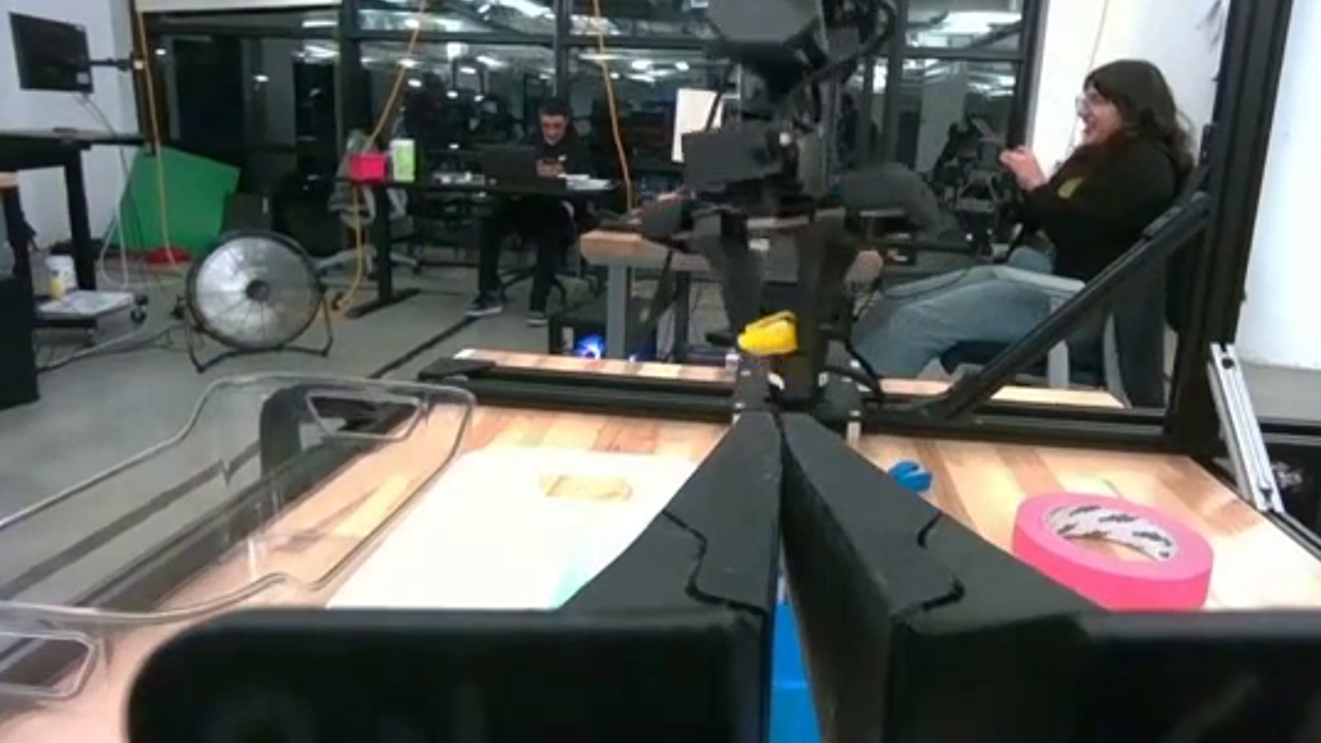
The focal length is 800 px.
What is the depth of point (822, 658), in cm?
8.1
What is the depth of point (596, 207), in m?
3.710
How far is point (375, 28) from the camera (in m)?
4.498
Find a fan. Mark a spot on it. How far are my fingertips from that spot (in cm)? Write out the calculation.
Where the fingertips would meet: at (780, 447), depth ~ 11.0 cm
Fan: at (254, 286), depth ~ 349.4 cm
Ahead = object depth - fingertip depth = 349.4 - 11.0 = 338.4 cm
Right of the fingertips ~ -200.5 cm
Down from the fingertips ~ -11.4 cm
Distance = sqrt(ahead**2 + right**2 + down**2) = sqrt(338.4**2 + (-200.5)**2 + (-11.4)**2) = 393.5 cm
